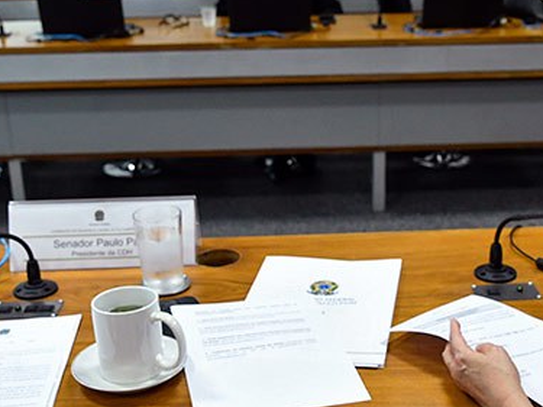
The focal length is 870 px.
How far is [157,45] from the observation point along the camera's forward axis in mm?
3332

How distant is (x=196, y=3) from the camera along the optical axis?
4.92 meters

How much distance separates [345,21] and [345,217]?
0.87 meters

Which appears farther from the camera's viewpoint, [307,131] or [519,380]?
[307,131]

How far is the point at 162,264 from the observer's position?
1344mm

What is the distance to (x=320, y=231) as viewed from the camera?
3269mm

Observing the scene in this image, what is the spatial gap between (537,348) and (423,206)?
243 centimetres

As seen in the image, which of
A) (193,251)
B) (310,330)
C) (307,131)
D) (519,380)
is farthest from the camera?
(307,131)

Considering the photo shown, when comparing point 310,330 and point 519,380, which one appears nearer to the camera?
point 519,380

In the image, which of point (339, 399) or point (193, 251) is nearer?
point (339, 399)

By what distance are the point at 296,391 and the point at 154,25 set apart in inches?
113

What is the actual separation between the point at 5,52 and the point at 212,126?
0.82 m

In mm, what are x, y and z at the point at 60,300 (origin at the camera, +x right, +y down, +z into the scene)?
(-316, 146, 1339)

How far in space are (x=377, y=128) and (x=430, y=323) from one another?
2.32 metres

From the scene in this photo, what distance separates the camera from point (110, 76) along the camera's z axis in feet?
11.1

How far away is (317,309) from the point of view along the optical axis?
4.11ft

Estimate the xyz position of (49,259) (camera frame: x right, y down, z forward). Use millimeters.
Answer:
(-353, 91, 1431)

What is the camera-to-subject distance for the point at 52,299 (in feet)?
4.42

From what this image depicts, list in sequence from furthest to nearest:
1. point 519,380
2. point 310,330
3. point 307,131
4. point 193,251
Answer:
point 307,131
point 193,251
point 310,330
point 519,380

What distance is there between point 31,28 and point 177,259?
2634 mm

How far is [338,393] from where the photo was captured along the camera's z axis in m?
1.05

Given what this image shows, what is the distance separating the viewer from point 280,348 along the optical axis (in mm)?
1162

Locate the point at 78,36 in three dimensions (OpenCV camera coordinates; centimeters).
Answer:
(-74, -65, 345)
